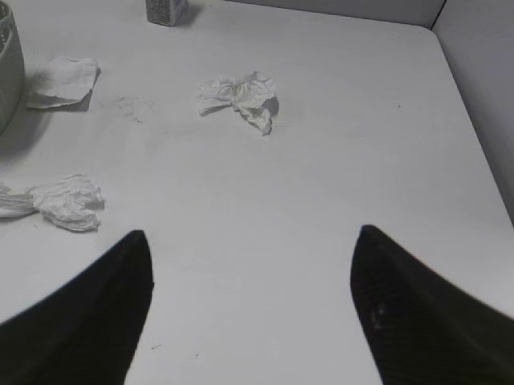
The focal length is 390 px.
- Are you pointing at the white waste paper wad at (x=246, y=94) closely enough that the miss is under 0.5 in?
(A) No
(B) Yes
- (A)
- The white waste paper wad at (x=246, y=94): still ahead of the fingertips after they advance 6 in in the direction they face?
(A) Yes
(B) No
- (A)
- pointing at the basket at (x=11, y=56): required horizontal and vertical move
(A) right by 8.8 in; down by 0.9 in
(B) right by 8.8 in; up by 0.9 in
(C) left by 8.8 in; up by 0.9 in
(D) left by 8.8 in; down by 0.9 in
- (C)
